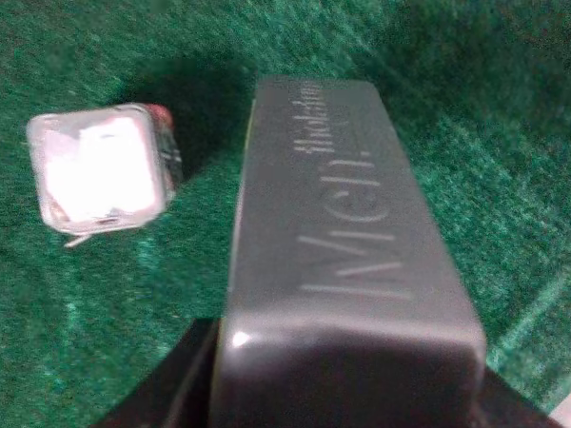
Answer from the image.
[request] In this picture, how far from the camera is the grey bottle at column 336, row 269 (centimetres)? Return JSON.
[reply] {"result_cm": 8.5}
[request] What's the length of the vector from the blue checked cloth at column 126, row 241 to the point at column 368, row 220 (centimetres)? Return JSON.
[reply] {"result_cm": null}
[request] Give the depth of the point at column 85, row 129 relative to the camera. (Unit: centimetres) Return JSON.
[reply] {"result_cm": 20.1}
